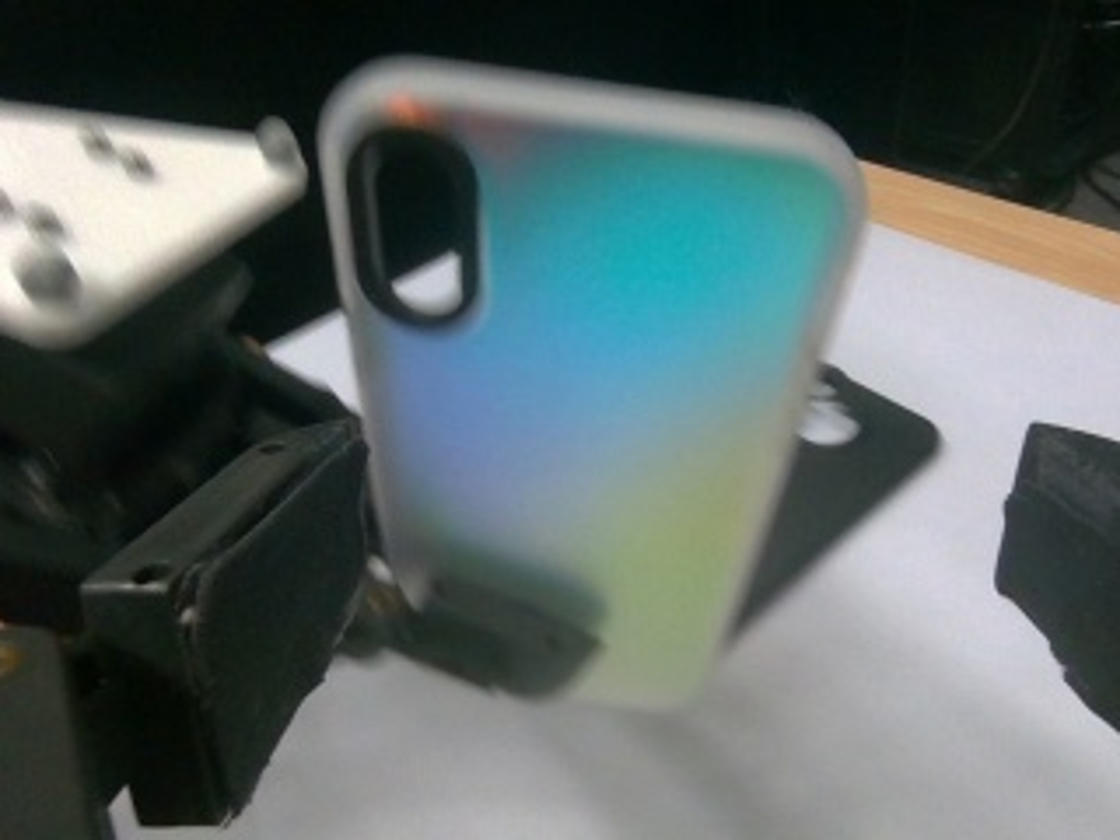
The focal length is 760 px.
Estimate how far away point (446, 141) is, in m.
0.094
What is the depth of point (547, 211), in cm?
9.9
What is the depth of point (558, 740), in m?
0.268
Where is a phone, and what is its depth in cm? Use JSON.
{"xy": [596, 232], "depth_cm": 10.0}
